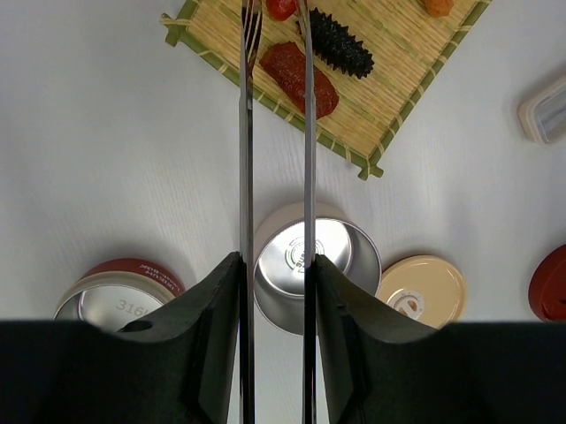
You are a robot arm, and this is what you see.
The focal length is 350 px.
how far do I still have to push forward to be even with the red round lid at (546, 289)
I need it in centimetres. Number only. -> 11.4
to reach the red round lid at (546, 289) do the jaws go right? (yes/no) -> yes
